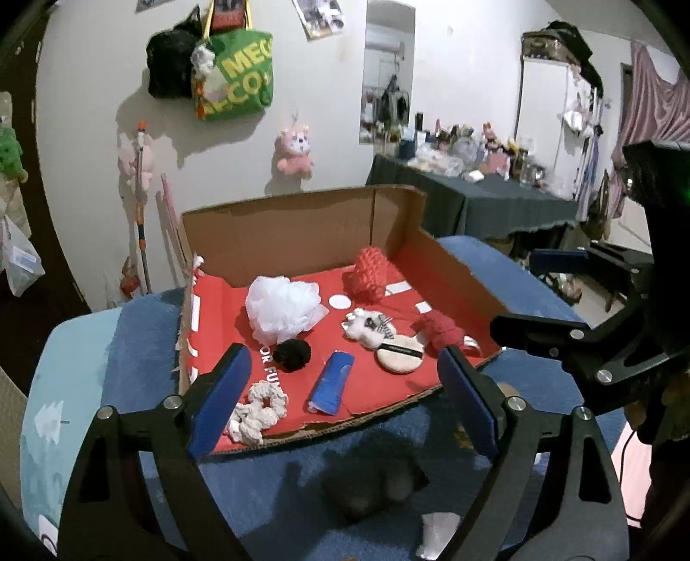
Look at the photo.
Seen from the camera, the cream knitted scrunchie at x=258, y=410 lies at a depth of 21 cm.
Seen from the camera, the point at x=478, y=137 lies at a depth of 141 cm.
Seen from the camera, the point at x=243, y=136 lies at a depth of 102 cm.
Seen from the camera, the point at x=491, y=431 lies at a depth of 6 cm.
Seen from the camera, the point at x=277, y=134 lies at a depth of 107 cm.
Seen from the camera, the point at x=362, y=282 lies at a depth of 37 cm.
